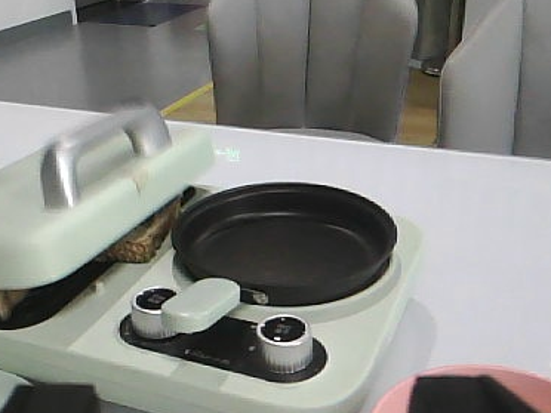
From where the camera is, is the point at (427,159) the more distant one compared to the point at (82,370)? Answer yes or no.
yes
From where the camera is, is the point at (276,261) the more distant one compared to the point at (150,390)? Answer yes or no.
yes
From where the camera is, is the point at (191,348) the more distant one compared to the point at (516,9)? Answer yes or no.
no
